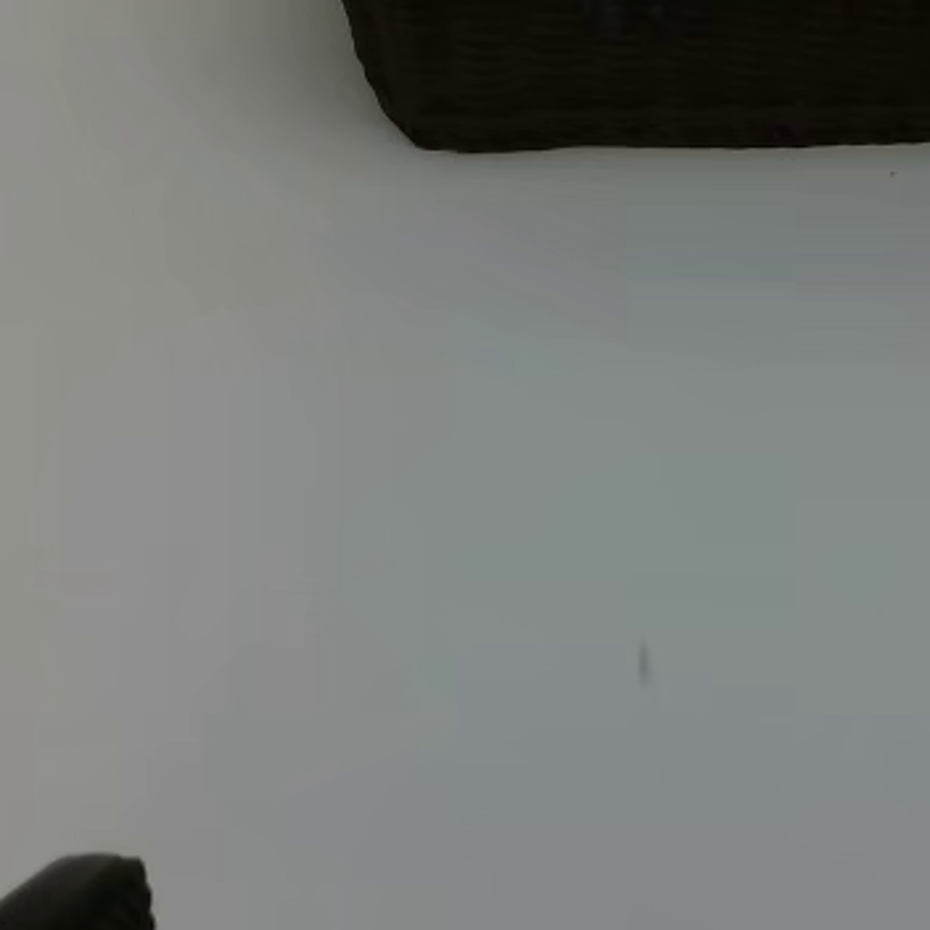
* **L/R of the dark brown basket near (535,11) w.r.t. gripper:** Left.
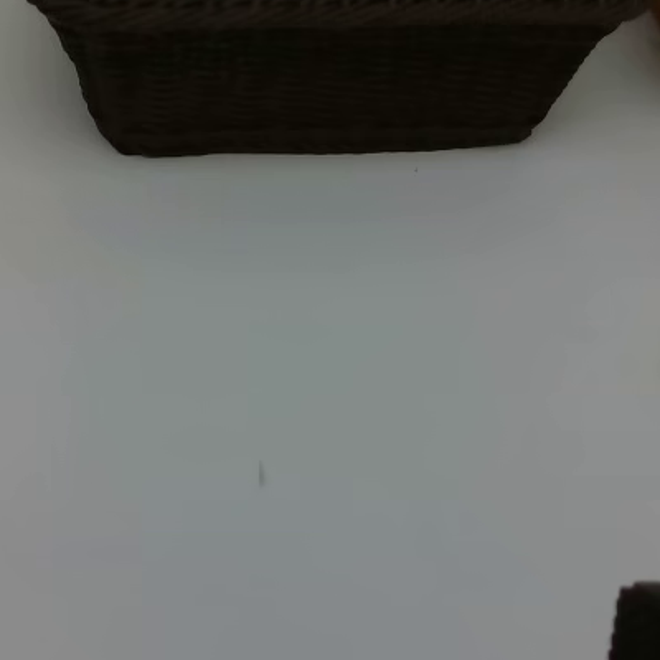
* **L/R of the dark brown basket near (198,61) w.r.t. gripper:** Left.
